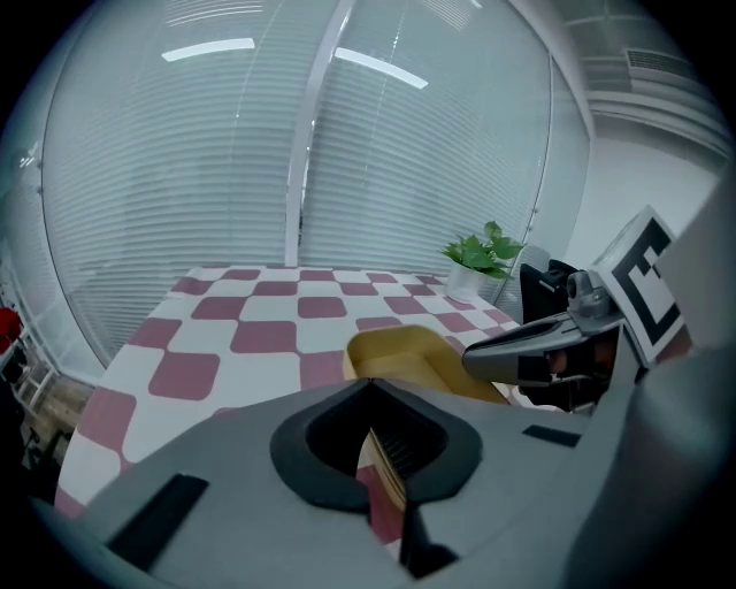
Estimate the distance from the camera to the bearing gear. Not in the image
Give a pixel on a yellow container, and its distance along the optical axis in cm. (396, 352), 19.3 cm
